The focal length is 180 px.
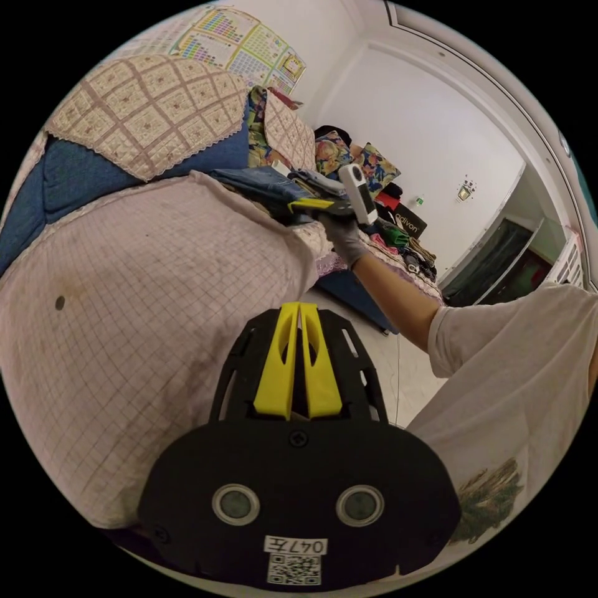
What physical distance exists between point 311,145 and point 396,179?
1.366m

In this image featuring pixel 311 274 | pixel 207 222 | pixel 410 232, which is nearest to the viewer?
pixel 207 222

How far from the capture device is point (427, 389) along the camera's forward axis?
4.605ft

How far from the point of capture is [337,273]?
1.341 metres

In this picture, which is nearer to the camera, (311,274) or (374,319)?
(311,274)

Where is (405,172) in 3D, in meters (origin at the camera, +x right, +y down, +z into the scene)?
(1.556, -1.952, 1.888)

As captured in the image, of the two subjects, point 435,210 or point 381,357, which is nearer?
point 381,357

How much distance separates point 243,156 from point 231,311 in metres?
1.166

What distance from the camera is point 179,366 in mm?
222

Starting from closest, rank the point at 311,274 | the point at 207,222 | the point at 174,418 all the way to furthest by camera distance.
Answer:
1. the point at 174,418
2. the point at 207,222
3. the point at 311,274

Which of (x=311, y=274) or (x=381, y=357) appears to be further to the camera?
(x=381, y=357)

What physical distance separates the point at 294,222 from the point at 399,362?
1.579 m

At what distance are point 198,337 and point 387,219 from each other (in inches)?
68.14

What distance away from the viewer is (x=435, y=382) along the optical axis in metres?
1.490

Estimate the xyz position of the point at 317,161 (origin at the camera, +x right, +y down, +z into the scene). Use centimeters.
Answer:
(21.9, -181.2, 179.3)

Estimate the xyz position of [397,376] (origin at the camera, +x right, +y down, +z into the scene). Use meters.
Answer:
(0.880, 0.654, 1.381)

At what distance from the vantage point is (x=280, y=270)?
0.492 metres

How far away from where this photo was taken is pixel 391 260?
1101 millimetres

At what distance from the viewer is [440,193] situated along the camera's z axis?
1.867 meters

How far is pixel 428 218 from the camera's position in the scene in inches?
85.30

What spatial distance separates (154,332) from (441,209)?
3.407 metres

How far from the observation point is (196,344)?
255 millimetres

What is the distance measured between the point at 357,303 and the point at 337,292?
20.6cm
